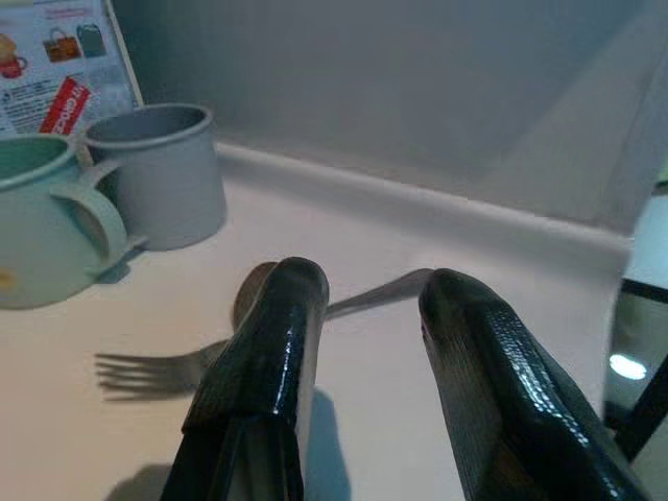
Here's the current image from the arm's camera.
> Could you check if the surface at column 271, row 311 is closer to the camera than 6 in?
yes
> what is distance of the surface at column 515, row 197 to the camera
10.0 in from the camera.
> What's the distance from my viewpoint to the surface at column 635, row 151?
Maybe 8.4 in.
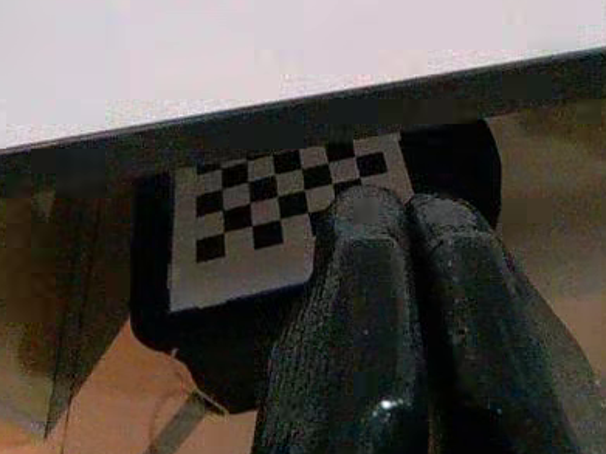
> Could you check if the surface at column 437, row 222 is closer to the camera than 2 in?
no
> what is distance of the surface at column 422, row 51 to the camera
5.4 in from the camera.
> What's the distance from my viewpoint to the surface at column 375, row 253?
Maybe 2.9 in.
